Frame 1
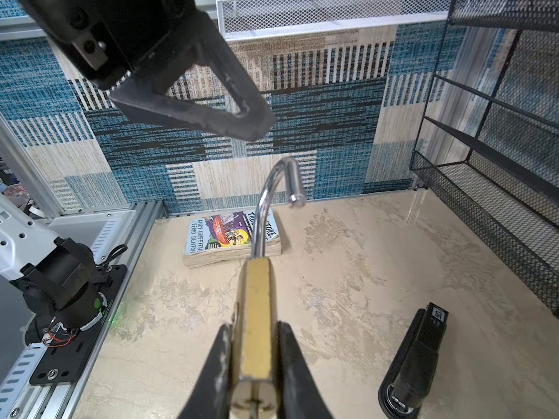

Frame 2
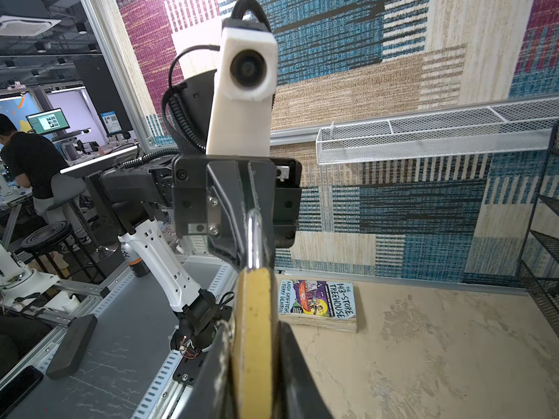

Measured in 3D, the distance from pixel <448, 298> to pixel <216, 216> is sixty-five centimetres.
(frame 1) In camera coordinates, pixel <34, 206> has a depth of fifty-eight centimetres.
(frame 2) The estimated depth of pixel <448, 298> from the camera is sixty-one centimetres.
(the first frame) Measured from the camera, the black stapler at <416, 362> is twenty-nine centimetres away.
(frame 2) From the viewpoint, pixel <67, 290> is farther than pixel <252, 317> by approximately seventy-four centimetres.
